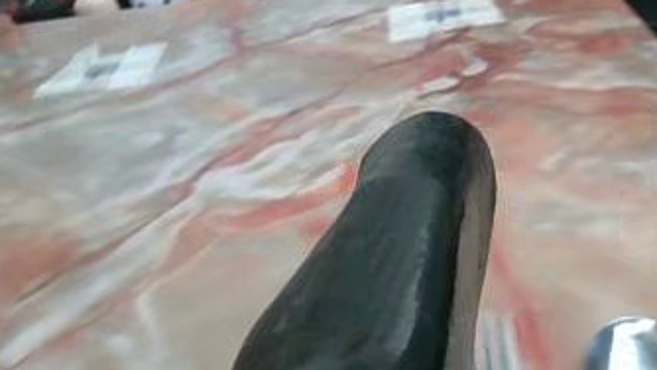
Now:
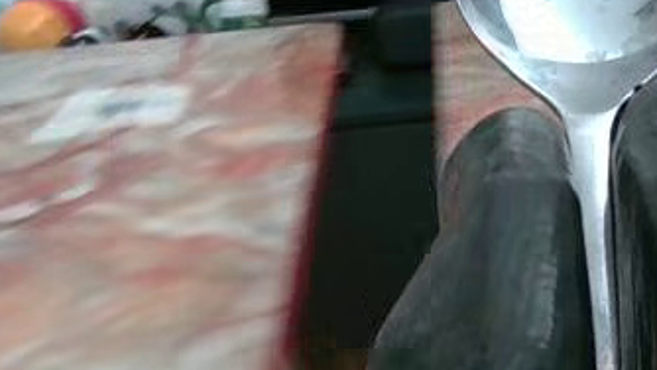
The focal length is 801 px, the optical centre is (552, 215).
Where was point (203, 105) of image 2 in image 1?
[515, 10]
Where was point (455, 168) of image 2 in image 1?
on the gripper
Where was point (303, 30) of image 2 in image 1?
out of view
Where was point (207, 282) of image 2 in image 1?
[654, 115]
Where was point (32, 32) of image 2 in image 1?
out of view
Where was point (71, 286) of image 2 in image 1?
[545, 123]
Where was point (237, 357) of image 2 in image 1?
out of view
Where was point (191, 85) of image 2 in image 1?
out of view
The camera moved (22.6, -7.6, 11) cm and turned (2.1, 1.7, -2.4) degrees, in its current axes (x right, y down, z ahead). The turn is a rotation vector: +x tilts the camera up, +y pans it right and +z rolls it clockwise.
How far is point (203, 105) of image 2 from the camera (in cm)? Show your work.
Match in image 1: (515, 10)
Lens distortion: small
Without the rotation = (515, 10) rotated by (-2.1, -1.7, 2.4) degrees = (500, 39)
Shift in x = 500 - 203 = 297 px
Pixels from centre = 500 - 552 = -52 px
Depth = (focal length * move right - pixels from centre * move ahead) / shift = (801 * 22.6 - (-52) * 11) / 297 = (18102.6 - (-572)) / 297 = 18674.6 / 297 = 62.9 cm
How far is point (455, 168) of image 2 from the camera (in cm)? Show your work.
Match in image 1: it moves with the camera, so can't triangulate
Estimated depth ~ 9.4 cm
